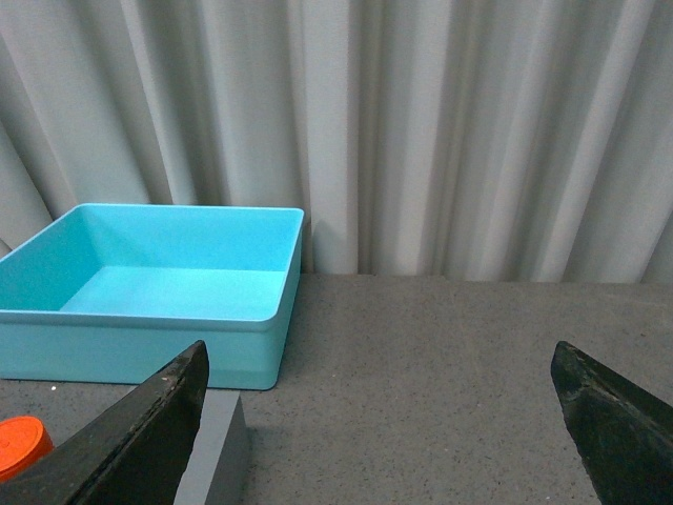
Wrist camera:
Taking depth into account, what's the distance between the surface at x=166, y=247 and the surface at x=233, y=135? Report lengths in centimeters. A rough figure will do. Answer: Roughly 20 centimeters.
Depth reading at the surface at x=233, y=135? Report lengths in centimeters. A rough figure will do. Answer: Roughly 53 centimeters.
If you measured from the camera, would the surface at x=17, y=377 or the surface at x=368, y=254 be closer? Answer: The surface at x=17, y=377.
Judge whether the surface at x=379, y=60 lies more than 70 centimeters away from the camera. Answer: No.
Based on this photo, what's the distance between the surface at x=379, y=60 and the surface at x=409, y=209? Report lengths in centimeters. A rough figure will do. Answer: Roughly 19 centimeters.
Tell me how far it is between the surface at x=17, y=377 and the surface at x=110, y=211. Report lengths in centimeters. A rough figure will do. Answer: Roughly 24 centimeters.
